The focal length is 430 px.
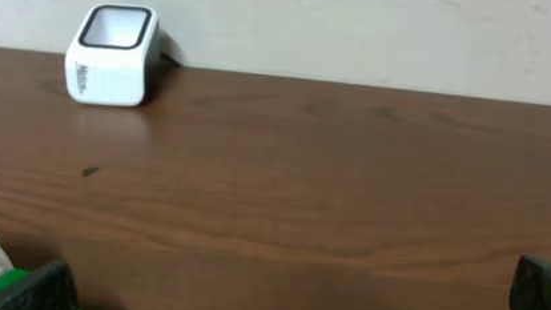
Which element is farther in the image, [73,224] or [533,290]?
[73,224]

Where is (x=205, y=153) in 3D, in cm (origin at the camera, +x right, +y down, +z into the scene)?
(-7.0, -0.2, 43.8)

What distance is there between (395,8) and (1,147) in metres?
0.48

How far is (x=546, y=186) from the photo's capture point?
428 mm

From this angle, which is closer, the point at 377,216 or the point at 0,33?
the point at 377,216

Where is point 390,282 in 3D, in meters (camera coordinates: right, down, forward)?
(0.084, 0.092, 0.313)

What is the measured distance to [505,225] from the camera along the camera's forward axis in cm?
37.4

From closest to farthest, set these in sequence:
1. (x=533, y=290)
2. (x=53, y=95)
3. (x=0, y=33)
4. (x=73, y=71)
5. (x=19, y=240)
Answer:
(x=533, y=290), (x=19, y=240), (x=73, y=71), (x=53, y=95), (x=0, y=33)

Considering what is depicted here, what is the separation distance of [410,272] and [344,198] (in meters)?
0.09

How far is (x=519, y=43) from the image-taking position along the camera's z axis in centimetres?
55.6

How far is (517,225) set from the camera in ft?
1.23

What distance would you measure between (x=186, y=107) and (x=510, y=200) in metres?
0.36

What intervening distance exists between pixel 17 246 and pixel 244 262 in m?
0.17

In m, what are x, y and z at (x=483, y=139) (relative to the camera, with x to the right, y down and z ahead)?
(0.248, -0.019, 0.505)

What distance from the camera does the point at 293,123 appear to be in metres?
0.50

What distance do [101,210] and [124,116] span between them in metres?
0.16

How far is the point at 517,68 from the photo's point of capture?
1.888 feet

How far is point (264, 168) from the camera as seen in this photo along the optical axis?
1.392 feet

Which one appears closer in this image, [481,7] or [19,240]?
[19,240]

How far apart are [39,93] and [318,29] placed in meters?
0.36

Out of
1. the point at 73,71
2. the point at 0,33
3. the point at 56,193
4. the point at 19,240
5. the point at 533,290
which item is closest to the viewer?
the point at 533,290

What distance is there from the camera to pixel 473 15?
0.54m

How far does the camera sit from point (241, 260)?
1.060 feet
